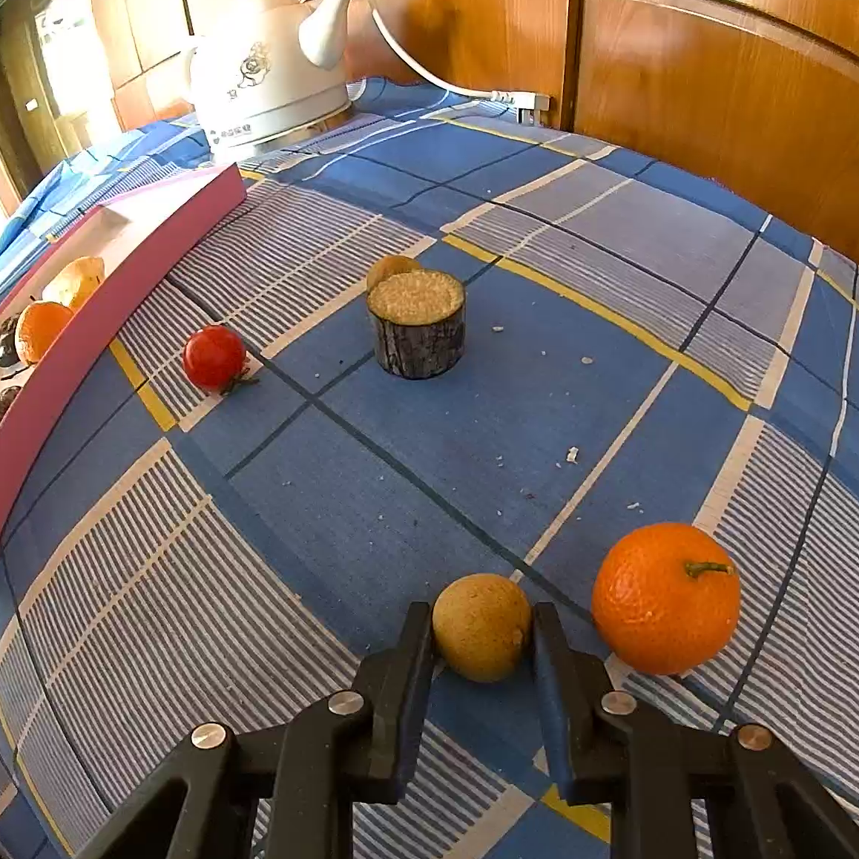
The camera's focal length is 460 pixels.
[request] Should a rope on the red cherry tomato @ (x=214, y=357) be pulled rightwards to centre it in the frame?
[reply] yes
[request] Suppose a robot must pull the bigger orange @ (x=665, y=599), not push it, so it ends up further off-centre in the image. Which side of the bigger orange @ (x=665, y=599) should the gripper hold, left or right?
[reply] right
[request] In an unaltered print of this photo, which half, left or right, should you tell a friend to check for the red cherry tomato @ (x=214, y=357)?
[reply] left
[request] Which way do you tap the bigger orange @ (x=665, y=599), left or right in this view, to open the gap between it and the small tan round fruit @ (x=481, y=627)?
[reply] right
